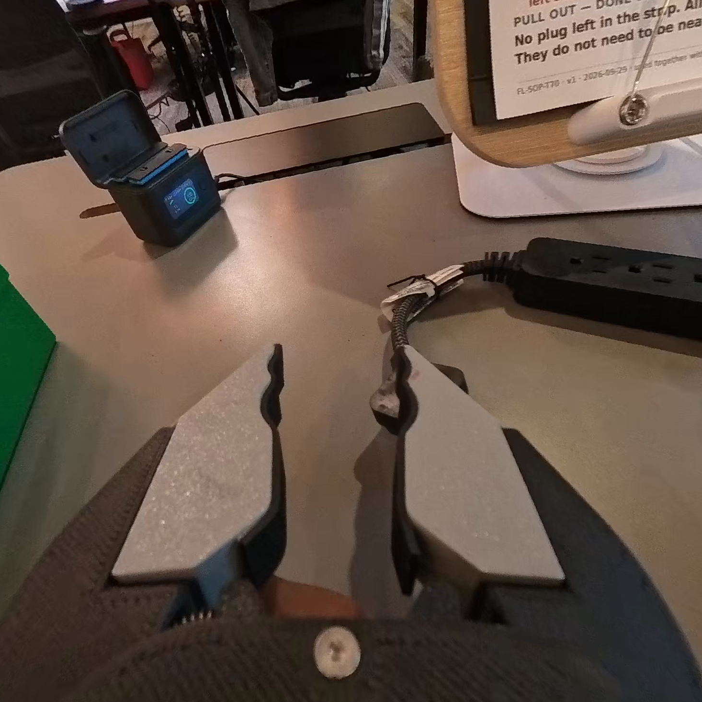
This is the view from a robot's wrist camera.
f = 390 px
(1) Range to the surface at [198, 575]? A rough figure will do.
Solution: 59 mm
(2) Estimate the camera's range to the strip near [648, 289]. A rough figure will do.
Solution: 204 mm
(3) Give the depth of the surface at [255, 448] relative to the camera. A rough figure will do.
Solution: 85 mm
(4) Is the surface at [544, 369] farther from the camera than the surface at [381, 262], or is it the other way around?
Solution: the surface at [381, 262]
(5) From the camera, how far is the surface at [467, 401]? A rough figure will do.
Solution: 102 mm
